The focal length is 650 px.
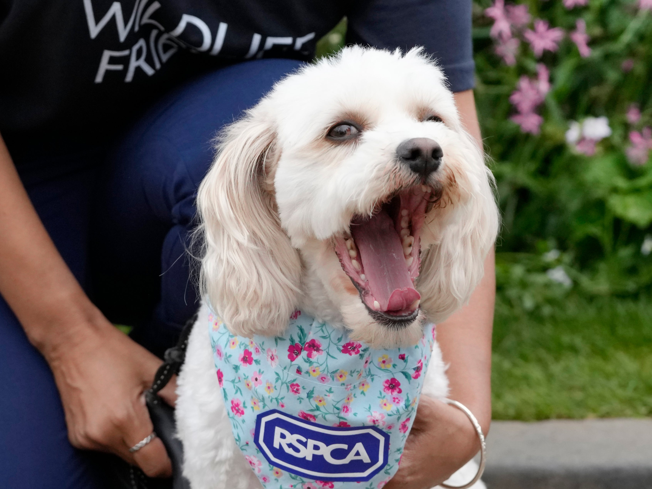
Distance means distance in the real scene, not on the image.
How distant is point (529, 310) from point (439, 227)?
1483mm

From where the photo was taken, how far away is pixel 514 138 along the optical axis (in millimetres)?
2697

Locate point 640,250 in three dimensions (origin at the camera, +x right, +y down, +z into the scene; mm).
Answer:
(1249, 26, 2596)

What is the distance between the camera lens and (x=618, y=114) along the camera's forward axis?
8.59ft

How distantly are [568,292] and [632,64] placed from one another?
92 centimetres

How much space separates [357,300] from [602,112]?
1.94 metres

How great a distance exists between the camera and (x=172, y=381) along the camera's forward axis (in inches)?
59.5

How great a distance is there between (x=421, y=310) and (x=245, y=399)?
0.38 meters

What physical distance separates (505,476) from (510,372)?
500mm

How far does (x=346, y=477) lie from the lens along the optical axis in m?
1.28

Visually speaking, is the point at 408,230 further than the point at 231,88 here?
No

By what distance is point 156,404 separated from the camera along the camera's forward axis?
4.67 feet

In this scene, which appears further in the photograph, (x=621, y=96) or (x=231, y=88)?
(x=621, y=96)

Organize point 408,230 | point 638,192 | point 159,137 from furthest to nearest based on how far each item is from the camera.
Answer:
1. point 638,192
2. point 159,137
3. point 408,230

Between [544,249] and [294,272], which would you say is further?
[544,249]

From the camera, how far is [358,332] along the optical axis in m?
1.13

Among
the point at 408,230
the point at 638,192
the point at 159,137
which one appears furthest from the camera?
the point at 638,192

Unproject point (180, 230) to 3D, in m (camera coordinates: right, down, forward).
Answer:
(-0.33, -0.03, 1.47)

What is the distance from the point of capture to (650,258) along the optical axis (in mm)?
2584

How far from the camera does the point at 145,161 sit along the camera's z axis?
1.50 metres

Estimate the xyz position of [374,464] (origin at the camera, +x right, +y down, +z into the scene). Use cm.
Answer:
(9, 43, 127)

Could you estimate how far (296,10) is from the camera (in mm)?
1530

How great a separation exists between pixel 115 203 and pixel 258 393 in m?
0.65
